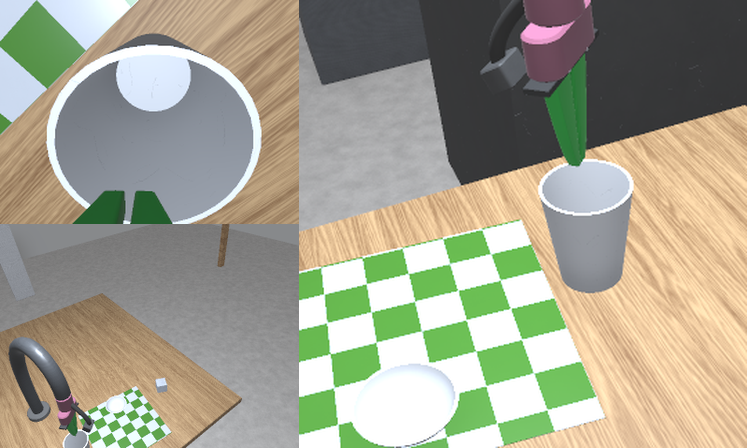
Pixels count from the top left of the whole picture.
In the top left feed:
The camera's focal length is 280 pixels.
If you measured straight from the cup @ x=155, y=129 to the spot at x=41, y=32 with a ruler, what would you get in mm?

99

Estimate the distance between the camera and the spot at x=133, y=30. (in mm)

187

how much farther is the spot at x=154, y=11 compared to the spot at x=236, y=171
(in mm)

64

Give me the depth of the cup @ x=155, y=129. (in mm)

188

Please compute the straight-line distance between the spot at x=197, y=96 and the spot at x=133, y=51. (in mm)

95

Judging from the image, how far is the spot at x=133, y=30 from the spot at x=93, y=69 in mm?

101

How far from the camera would you say the spot at x=197, y=96 is in mm?

179

